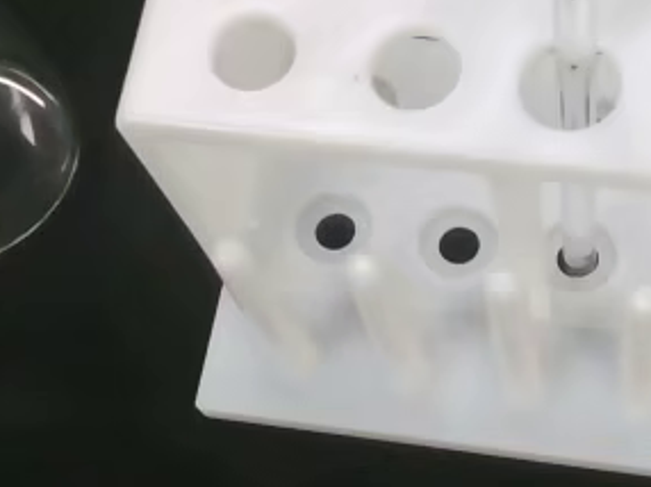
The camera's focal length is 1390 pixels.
### Does pixel x=426, y=69 fall at a range of less than 600 millimetres from the camera? Yes or no?
Yes.

### Estimate the camera's range to the white test tube rack near x=647, y=78.
It's 243 millimetres away.

### I want the one farther from the camera, pixel x=322, y=167 or pixel x=242, y=133.
Pixel x=322, y=167 is more distant.

### Give me the direct distance from the white test tube rack near x=647, y=78 to pixel x=322, y=167.
About 112 millimetres.

### Please report the distance between the lens and pixel x=586, y=326.
Pixel x=586, y=326 sits about 313 millimetres away.

### What is the depth value of pixel x=144, y=103?
The depth is 258 millimetres.

### Now find how far pixel x=144, y=103 is from pixel x=262, y=139.
About 23 millimetres, straight-line.

### Estimate depth: pixel x=638, y=317.
Somewhere near 253 millimetres.

